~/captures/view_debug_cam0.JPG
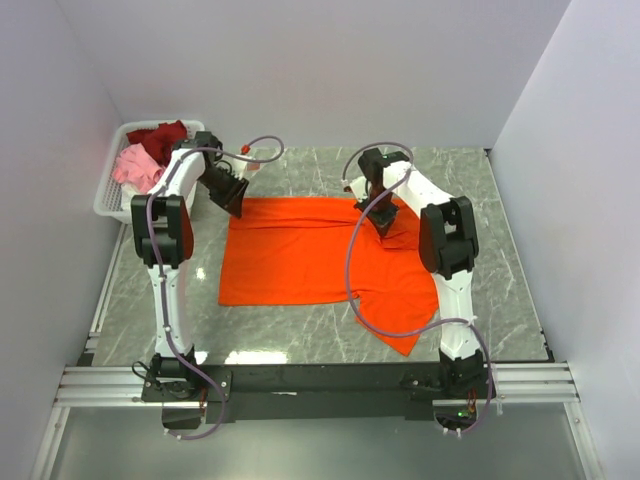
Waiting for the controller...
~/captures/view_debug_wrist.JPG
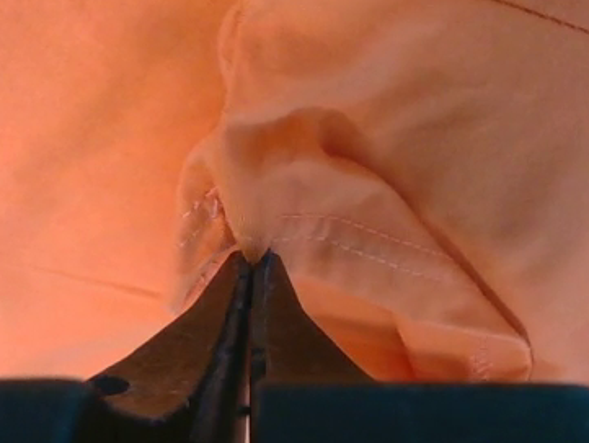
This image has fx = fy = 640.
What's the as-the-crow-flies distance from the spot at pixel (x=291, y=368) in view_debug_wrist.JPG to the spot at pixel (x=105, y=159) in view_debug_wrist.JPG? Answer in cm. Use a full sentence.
Between the spot at pixel (x=291, y=368) in view_debug_wrist.JPG and the spot at pixel (x=105, y=159) in view_debug_wrist.JPG, the distance is 9.4 centimetres.
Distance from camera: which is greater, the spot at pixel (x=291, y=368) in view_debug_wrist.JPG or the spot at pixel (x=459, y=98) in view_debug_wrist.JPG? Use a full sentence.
Of the spot at pixel (x=291, y=368) in view_debug_wrist.JPG and the spot at pixel (x=459, y=98) in view_debug_wrist.JPG, the one sitting further away is the spot at pixel (x=459, y=98) in view_debug_wrist.JPG.
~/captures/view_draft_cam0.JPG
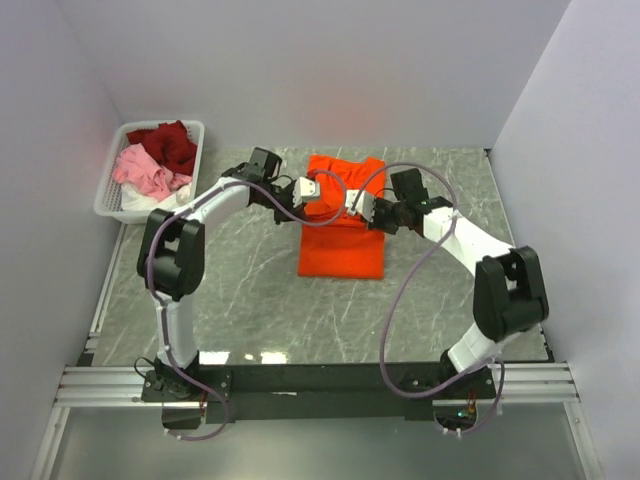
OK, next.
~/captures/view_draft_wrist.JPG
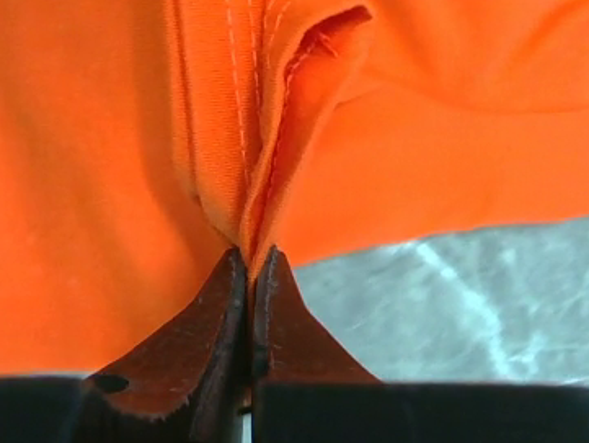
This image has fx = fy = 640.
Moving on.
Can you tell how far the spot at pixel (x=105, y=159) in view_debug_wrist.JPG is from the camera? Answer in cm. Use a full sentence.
The camera sees the spot at pixel (x=105, y=159) in view_debug_wrist.JPG at a depth of 15.7 centimetres.
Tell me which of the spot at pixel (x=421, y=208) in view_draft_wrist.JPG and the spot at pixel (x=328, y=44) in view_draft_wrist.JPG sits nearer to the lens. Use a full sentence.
For the spot at pixel (x=421, y=208) in view_draft_wrist.JPG versus the spot at pixel (x=328, y=44) in view_draft_wrist.JPG, closer to the camera is the spot at pixel (x=328, y=44) in view_draft_wrist.JPG.
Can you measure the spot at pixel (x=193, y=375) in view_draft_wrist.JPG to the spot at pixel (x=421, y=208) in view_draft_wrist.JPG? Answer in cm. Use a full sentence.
The vector from the spot at pixel (x=193, y=375) in view_draft_wrist.JPG to the spot at pixel (x=421, y=208) in view_draft_wrist.JPG has a length of 20.0 centimetres.
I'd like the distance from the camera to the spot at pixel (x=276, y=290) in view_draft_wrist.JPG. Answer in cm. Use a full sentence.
The range from the camera to the spot at pixel (x=276, y=290) in view_draft_wrist.JPG is 11.7 centimetres.
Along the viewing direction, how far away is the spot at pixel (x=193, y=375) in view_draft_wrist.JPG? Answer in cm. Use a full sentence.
As far as I can tell, the spot at pixel (x=193, y=375) in view_draft_wrist.JPG is 8.0 centimetres from the camera.
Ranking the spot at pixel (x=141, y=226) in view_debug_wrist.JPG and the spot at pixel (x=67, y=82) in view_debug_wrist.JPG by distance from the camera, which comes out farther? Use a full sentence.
Between the spot at pixel (x=141, y=226) in view_debug_wrist.JPG and the spot at pixel (x=67, y=82) in view_debug_wrist.JPG, the greater distance from the camera belongs to the spot at pixel (x=141, y=226) in view_debug_wrist.JPG.
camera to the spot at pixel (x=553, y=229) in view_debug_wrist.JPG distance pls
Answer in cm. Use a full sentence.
The depth at the spot at pixel (x=553, y=229) in view_debug_wrist.JPG is 16.5 centimetres.
